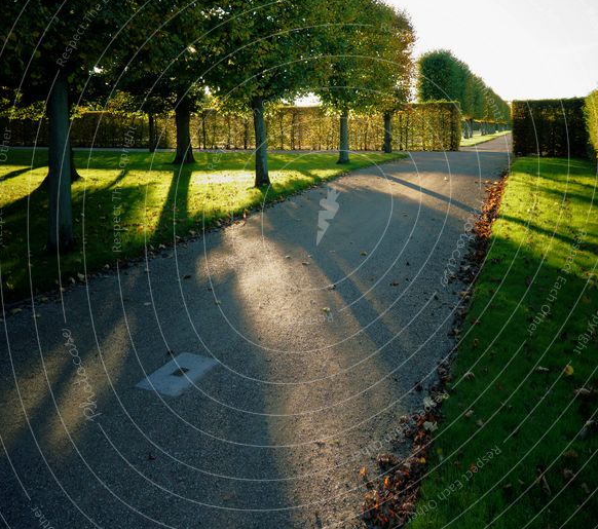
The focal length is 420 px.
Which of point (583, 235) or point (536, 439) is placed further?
point (583, 235)

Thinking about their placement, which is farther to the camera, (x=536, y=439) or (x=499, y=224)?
(x=499, y=224)

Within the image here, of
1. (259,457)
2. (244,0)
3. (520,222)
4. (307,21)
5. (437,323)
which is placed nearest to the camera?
(259,457)

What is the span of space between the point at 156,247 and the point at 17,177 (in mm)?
17431

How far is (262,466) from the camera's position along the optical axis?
14.9ft

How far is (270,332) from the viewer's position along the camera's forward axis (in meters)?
7.32

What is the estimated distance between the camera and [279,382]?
599cm

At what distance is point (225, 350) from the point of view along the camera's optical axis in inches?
268

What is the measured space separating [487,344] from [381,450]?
8.61ft

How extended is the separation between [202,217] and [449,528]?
1212cm

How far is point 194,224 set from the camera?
1364 cm

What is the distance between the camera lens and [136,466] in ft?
15.3

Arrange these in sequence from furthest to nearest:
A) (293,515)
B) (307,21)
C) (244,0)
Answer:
(307,21) → (244,0) → (293,515)

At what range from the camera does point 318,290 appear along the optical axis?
883cm

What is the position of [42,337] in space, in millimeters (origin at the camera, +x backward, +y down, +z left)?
(-7367, 1191, 4233)

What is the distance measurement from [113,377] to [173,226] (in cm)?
767

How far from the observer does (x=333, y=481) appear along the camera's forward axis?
14.1 feet

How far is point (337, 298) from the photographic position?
8.42m

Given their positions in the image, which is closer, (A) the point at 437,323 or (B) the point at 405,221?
(A) the point at 437,323

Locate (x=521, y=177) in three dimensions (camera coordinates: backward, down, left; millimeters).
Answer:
(-19131, -4158, -10569)

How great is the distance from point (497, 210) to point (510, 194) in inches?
101

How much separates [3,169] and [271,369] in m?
28.3

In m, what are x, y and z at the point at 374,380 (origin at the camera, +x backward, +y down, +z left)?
(-5.85, 1.59, -1.06)
